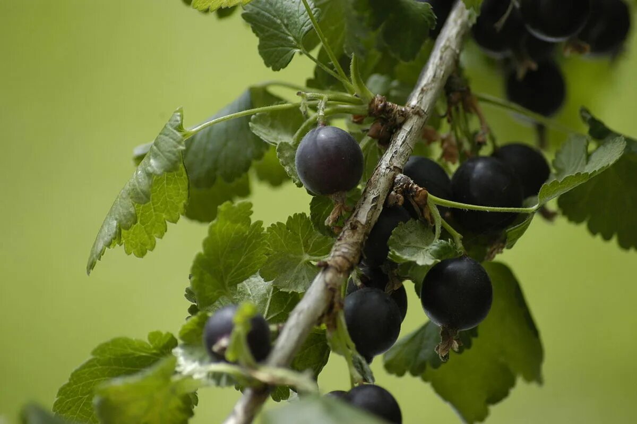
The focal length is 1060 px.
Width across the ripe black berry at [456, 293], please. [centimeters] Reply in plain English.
Edge to edge, the ripe black berry at [456, 293] spans 1.2 cm.
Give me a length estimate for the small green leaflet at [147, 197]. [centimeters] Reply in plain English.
The true length of the small green leaflet at [147, 197], not its pixel size, is 3.2 cm.
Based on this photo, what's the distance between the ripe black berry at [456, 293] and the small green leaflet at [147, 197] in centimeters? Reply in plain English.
Going straight from the ripe black berry at [456, 293] to the small green leaflet at [147, 197] covers 5.5 cm.
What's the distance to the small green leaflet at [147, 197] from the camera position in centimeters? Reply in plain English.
The camera is separated from the small green leaflet at [147, 197] by 18.0 cm.
